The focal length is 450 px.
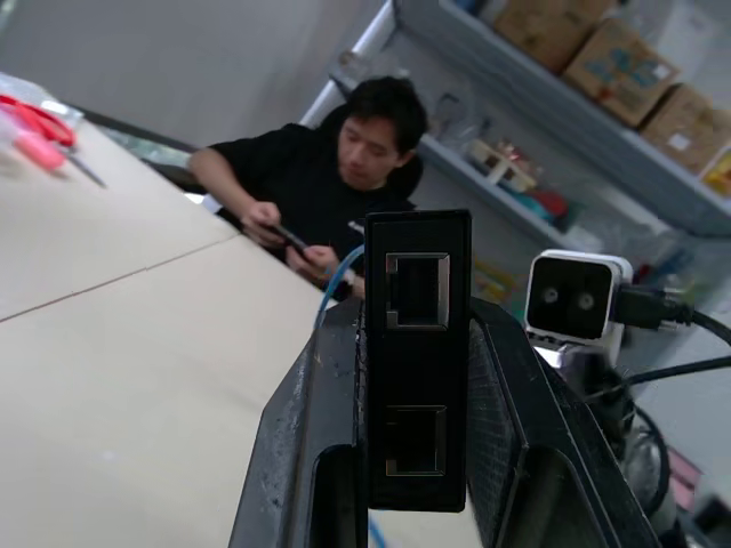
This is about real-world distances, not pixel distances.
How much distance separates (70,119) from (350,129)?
52.8 centimetres

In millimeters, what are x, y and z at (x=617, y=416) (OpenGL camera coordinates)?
(145, -81, -258)

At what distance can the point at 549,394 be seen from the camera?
6.6 centimetres

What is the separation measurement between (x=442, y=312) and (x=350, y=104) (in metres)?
0.99

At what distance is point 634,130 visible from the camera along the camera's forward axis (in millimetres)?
1366

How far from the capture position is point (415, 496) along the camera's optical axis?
0.286 ft

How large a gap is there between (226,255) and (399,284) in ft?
1.92

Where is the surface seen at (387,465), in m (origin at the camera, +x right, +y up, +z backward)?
(0.004, -0.037, -0.087)

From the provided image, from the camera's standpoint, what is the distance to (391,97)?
0.96 meters

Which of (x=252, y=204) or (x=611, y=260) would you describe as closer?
(x=611, y=260)

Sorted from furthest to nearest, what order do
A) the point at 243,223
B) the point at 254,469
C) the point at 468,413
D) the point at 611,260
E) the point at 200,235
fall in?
the point at 243,223, the point at 200,235, the point at 611,260, the point at 468,413, the point at 254,469

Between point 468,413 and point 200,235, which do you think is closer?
point 468,413

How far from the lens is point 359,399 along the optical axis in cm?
6.5

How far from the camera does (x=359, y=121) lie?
0.97m

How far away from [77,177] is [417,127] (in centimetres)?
68.3

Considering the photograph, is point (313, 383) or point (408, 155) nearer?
point (313, 383)

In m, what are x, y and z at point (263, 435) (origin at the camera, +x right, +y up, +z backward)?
(-0.015, -0.023, -0.065)

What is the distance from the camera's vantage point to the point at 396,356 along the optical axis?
8.6 cm

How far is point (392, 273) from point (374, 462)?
0.120ft

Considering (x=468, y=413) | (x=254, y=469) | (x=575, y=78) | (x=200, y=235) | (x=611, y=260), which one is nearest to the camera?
(x=254, y=469)

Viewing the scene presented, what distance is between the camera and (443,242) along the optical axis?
87mm

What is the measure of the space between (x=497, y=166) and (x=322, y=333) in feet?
4.89

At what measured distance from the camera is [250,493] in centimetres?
5.8
